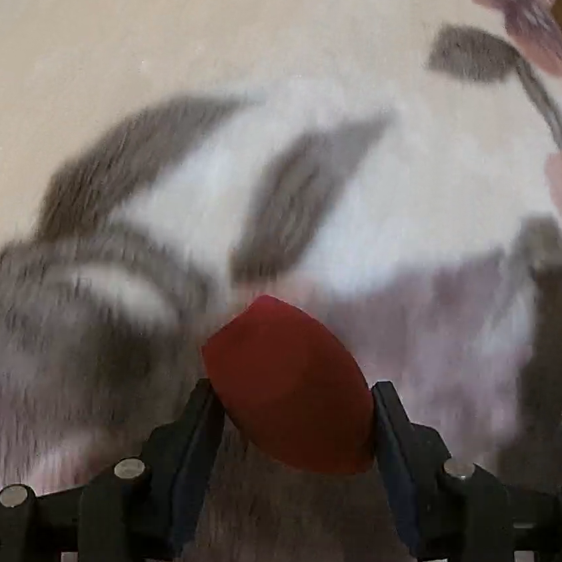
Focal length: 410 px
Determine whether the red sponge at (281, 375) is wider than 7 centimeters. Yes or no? No.
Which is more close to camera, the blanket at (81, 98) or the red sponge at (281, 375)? The red sponge.
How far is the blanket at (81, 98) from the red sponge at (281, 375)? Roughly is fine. About 15 centimeters.
